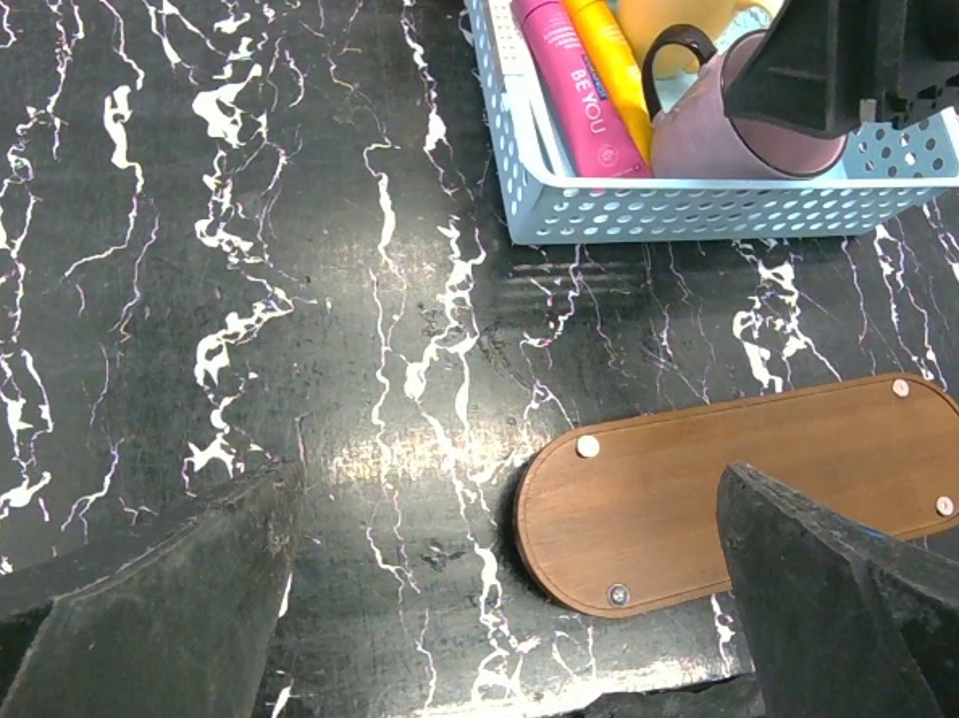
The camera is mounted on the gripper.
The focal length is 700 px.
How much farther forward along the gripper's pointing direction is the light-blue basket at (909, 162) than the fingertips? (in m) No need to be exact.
Estimated 0.33 m.
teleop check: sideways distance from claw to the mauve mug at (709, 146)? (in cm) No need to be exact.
11 cm to the right or so.
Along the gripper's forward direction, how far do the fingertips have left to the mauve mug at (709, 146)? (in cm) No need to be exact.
Something like 28 cm.
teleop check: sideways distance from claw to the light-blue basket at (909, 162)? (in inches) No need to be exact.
Just about 10 in to the right.
